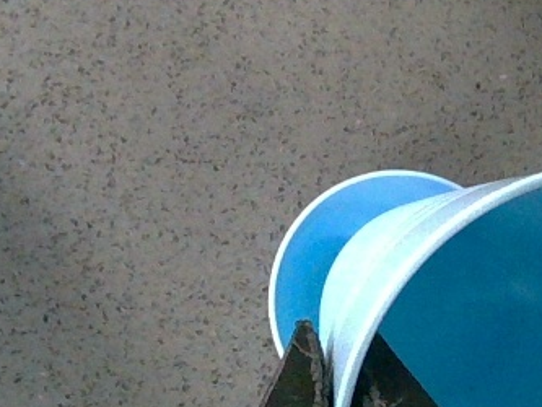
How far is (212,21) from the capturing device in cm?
28.2

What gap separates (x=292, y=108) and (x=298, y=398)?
0.680 feet

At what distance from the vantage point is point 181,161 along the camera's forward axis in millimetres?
270

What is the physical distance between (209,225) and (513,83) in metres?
0.147

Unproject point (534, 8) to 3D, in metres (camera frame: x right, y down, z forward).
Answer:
(0.120, -0.088, 0.290)

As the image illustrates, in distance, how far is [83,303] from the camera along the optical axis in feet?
0.849

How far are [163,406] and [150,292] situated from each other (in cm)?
4.4

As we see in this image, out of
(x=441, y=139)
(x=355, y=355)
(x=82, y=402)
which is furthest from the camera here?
(x=441, y=139)

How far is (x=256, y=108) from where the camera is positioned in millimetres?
276

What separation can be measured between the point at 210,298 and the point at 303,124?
82 mm

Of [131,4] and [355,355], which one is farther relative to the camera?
[131,4]

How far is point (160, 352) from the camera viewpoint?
25.7 centimetres

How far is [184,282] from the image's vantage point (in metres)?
0.262

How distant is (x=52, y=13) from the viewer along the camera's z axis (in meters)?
0.280

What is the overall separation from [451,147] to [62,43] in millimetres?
173

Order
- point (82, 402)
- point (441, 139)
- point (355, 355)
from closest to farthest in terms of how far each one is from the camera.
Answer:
point (355, 355)
point (82, 402)
point (441, 139)

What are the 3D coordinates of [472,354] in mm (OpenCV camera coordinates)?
(48, 36, 153)

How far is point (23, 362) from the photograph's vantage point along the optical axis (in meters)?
0.254

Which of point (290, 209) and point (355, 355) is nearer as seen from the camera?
point (355, 355)

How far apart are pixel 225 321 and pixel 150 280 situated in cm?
3.4

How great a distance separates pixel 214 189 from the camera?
26.9 cm

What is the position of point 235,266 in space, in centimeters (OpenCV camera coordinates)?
(-1.4, 2.5, 26.4)

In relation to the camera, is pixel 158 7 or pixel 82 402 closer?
pixel 82 402
